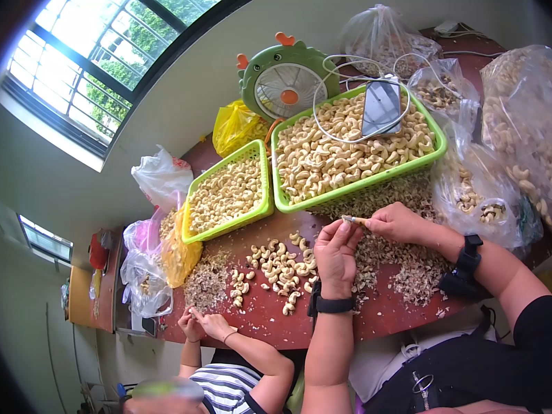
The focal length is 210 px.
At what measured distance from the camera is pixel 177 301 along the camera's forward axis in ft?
2.122

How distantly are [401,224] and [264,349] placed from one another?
0.363 meters

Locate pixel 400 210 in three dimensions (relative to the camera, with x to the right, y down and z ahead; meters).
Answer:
(0.191, 0.004, 0.286)

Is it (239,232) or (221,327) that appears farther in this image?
(239,232)

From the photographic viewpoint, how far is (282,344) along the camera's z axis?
15.13 inches

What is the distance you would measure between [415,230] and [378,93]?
0.282 metres

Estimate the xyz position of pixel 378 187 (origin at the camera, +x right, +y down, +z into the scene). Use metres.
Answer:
(0.200, -0.039, 0.379)

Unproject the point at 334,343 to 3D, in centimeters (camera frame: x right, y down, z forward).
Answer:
(9.0, 21.7, 27.7)

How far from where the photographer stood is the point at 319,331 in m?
0.300

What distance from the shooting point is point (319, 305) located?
32.0 cm

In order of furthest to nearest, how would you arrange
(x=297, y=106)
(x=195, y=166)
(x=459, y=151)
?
1. (x=195, y=166)
2. (x=297, y=106)
3. (x=459, y=151)

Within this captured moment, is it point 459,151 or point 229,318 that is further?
point 229,318

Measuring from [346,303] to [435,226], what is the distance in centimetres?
18.2

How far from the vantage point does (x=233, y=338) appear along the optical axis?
39.7 centimetres

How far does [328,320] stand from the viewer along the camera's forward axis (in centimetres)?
29.8

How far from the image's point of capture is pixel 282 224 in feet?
1.687

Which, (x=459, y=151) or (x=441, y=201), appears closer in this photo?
(x=459, y=151)

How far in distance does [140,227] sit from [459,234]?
43.68 inches

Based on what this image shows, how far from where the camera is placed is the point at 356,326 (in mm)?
320

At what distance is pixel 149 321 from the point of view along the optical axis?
0.776 m

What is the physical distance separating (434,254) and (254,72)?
54.5cm

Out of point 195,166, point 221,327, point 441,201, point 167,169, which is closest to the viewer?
point 441,201

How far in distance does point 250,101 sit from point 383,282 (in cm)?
53.5
